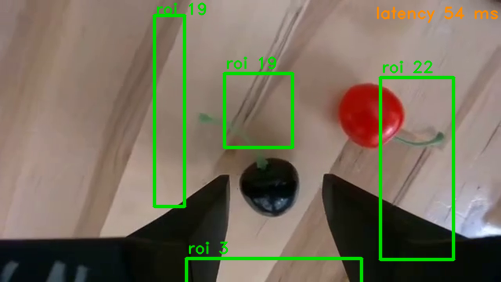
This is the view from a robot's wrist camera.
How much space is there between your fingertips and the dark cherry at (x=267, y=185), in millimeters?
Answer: 9
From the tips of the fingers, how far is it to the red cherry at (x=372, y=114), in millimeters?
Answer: 46
